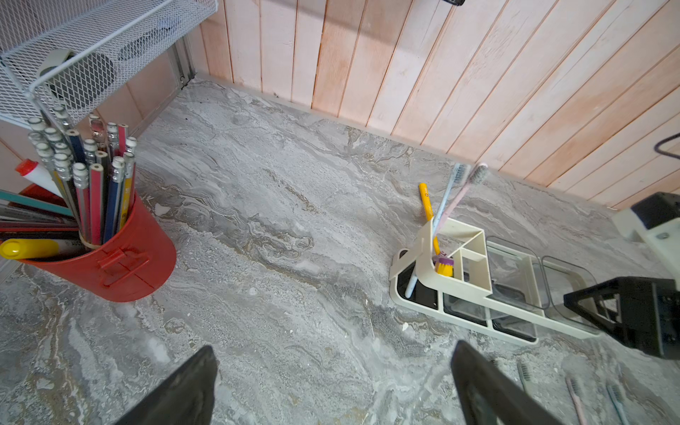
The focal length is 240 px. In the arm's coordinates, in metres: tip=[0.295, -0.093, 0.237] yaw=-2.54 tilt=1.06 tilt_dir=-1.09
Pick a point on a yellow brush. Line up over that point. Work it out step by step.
Yellow brush: at (421, 186)
Going straight down, the gripper lands at: (292, 373)
Offset right in the image ≈ 0.221 m
Offset up in the image ≈ 0.291 m
Image right, in the arm's axes = (cos(yaw), sin(yaw)) = (cos(-2.54), sin(-2.54)) = (-0.824, -0.566)
Image up, in the arm's axes = (-sin(yaw), cos(yaw)) = (0.566, -0.824)
Move = offset right × image right + offset up × image up = 0.221 × (-0.824, -0.566) + 0.291 × (0.566, -0.824) = (-0.017, -0.365) m
Target = tip + move = (0.295, -0.093) + (-0.017, -0.365) = (0.278, -0.458) m
Length of the move = √((-0.017)² + (-0.365)²) = 0.365 m
Lined up to begin with (within 0.02 m)? 0.365 ≥ 0.02, so no
